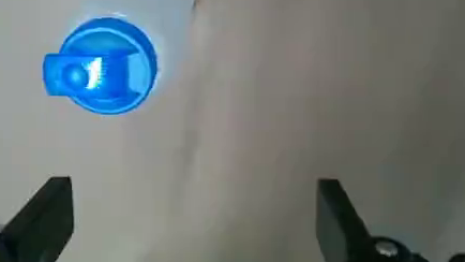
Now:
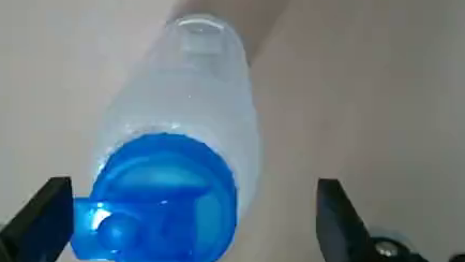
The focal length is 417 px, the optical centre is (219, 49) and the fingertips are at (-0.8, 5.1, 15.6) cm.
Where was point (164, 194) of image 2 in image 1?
[107, 52]
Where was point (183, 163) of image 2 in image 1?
[121, 35]
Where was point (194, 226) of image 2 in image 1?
[126, 75]
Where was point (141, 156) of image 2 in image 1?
[94, 28]
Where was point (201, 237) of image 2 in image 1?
[131, 85]
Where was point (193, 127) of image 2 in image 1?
[130, 16]
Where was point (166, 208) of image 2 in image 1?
[108, 61]
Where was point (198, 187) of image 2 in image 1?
[129, 49]
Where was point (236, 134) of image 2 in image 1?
[163, 26]
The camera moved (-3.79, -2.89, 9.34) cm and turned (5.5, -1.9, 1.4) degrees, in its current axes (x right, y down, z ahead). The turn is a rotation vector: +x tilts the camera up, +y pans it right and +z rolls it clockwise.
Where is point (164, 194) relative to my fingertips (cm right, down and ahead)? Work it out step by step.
In image 1: (107, 52)
Lens distortion: small
With the camera's turn undone = (107, 52) rotated by (-5.5, 1.9, -1.4) degrees = (122, 95)
Disparity in y = 95 - 194 = -99 px
Pixels from centre = 95 - 49 = 46 px
Depth = (focal length · move down - pixels from centre · move ahead) / disparity = (417 · (-2.89) - 46 · 9.34) / (-99) = (-1205.13 - 429.64) / (-99) = -1634.77 / (-99) = 16.5 cm
Right of the camera = (x - centre x) · depth / focal length = (164 - 219) · 16.5 / 417 = -2.2 cm
Down from the camera = (y - centre y) · depth / focal length = (194 - 49) · 16.5 / 417 = 5.7 cm
Offset = (right, down, depth) - fingertips = (-2.2, 5.7, 16.5) - (-0.8, 5.1, 15.6) = (-1.4, 0.6, 0.9) cm
If I closed now, would that point be between the fingertips? maybe
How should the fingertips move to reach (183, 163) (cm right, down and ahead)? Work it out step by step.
In image 1: (121, 35)
Lens distortion: small
With the camera's turn undone = (121, 35) rotated by (-5.5, 1.9, -1.4) degrees = (136, 77)
Disparity in y = 77 - 163 = -86 px
Pixels from centre = 77 - 49 = 28 px
Depth = (focal length · move down - pixels from centre · move ahead) / disparity = (417 · (-2.89) - 28 · 9.34) / (-86) = (-1205.13 - 261.52) / (-86) = -1466.65 / (-86) = 17.1 cm
Right of the camera = (x - centre x) · depth / focal length = (183 - 219) · 17.1 / 417 = -1.5 cm
Down from the camera = (y - centre y) · depth / focal length = (163 - 49) · 17.1 / 417 = 4.7 cm
Offset = (right, down, depth) - fingertips = (-1.5, 4.7, 17.1) - (-0.8, 5.1, 15.6) = (-0.7, -0.4, 1.5) cm
If I closed now, would that point be between the fingertips? no
